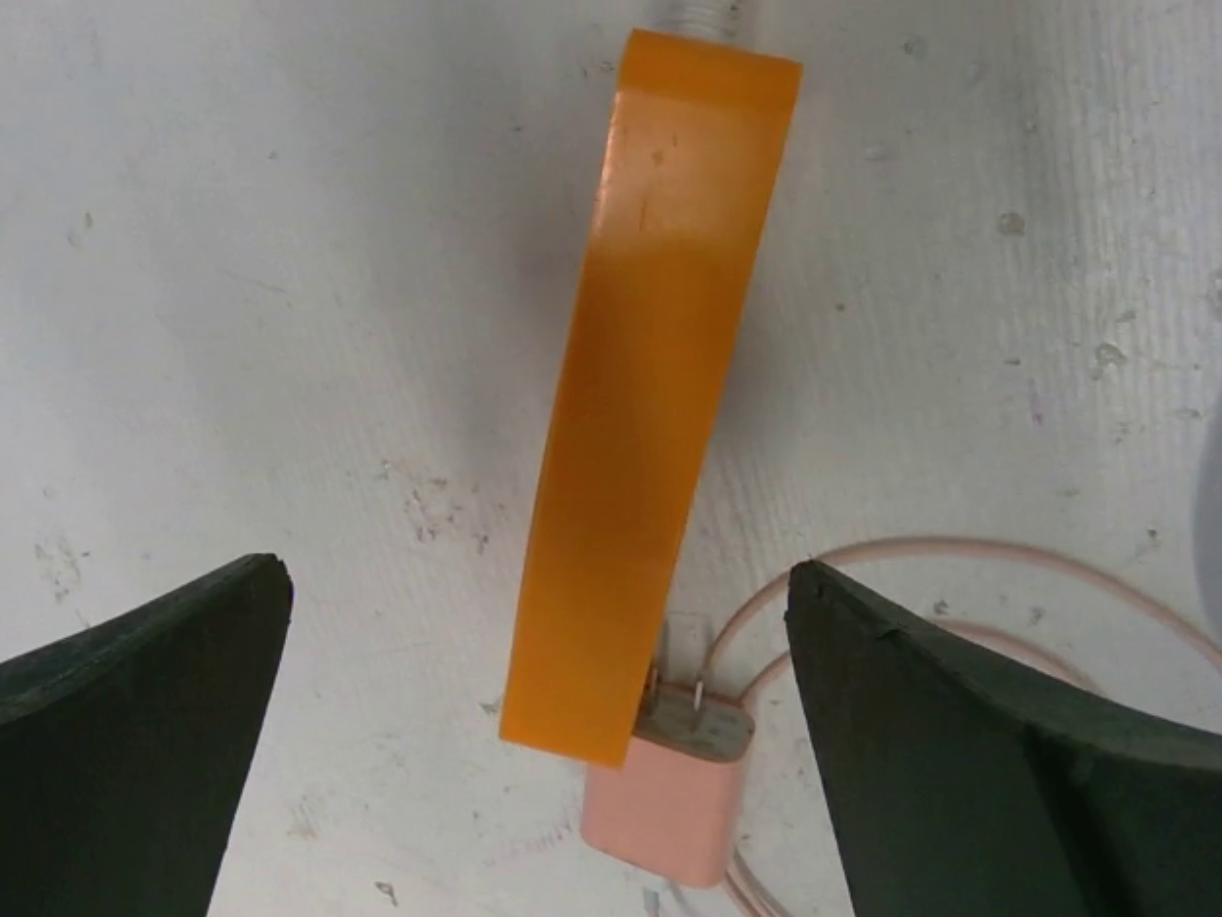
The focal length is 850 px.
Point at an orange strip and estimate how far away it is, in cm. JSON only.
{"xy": [704, 96], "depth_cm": 14.7}
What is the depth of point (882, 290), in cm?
19.4
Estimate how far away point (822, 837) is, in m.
0.248
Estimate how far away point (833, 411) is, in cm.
20.6
